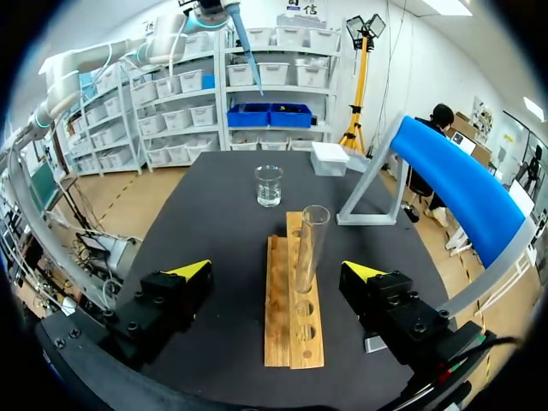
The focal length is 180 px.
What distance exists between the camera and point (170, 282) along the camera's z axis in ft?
0.21

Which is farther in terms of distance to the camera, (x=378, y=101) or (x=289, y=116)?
(x=378, y=101)

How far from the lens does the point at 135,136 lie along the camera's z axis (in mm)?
1866

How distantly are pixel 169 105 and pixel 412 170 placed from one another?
9.753ft

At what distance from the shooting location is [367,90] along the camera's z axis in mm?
1825

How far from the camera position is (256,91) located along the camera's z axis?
1.97m

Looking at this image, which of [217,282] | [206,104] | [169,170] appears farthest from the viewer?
[169,170]

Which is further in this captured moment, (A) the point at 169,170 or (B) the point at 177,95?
(A) the point at 169,170

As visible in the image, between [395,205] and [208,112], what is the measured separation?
6.298ft

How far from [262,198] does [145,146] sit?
2.38 meters

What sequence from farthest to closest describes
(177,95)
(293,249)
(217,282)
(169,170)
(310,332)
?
(169,170), (177,95), (217,282), (293,249), (310,332)

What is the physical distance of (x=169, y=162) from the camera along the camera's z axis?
1983mm

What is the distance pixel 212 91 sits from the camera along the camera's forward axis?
1495 mm

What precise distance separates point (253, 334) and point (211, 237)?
219mm

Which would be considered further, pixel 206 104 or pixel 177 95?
pixel 206 104

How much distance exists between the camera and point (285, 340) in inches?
7.86

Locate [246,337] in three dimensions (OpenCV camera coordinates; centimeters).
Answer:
(-4.8, 20.8, 21.1)

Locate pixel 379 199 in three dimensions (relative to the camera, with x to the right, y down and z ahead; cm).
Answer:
(30.5, -0.2, 48.1)

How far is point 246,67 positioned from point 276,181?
159.8 cm

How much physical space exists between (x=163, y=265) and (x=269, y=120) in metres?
1.70

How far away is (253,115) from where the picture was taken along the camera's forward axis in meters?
1.62

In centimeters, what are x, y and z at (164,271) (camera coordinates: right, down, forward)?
(-22.3, 14.1, 28.6)

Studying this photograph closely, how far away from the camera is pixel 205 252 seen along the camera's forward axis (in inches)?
13.14
